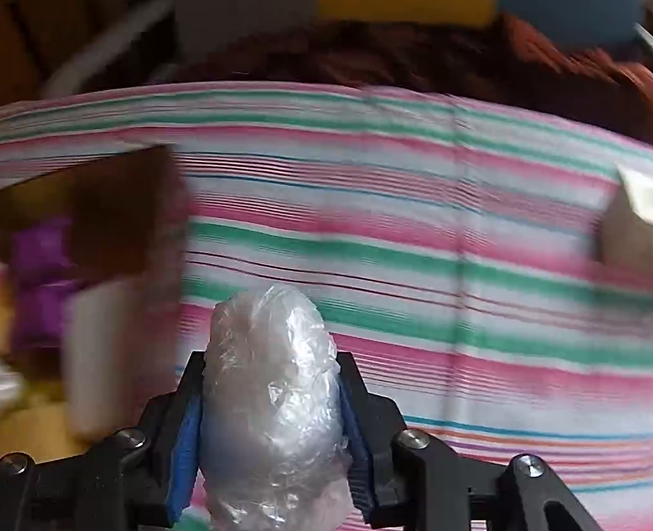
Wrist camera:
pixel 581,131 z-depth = 13 in
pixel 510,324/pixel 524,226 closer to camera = pixel 510,324
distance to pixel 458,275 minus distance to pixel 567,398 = 2 in
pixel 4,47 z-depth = 28 in
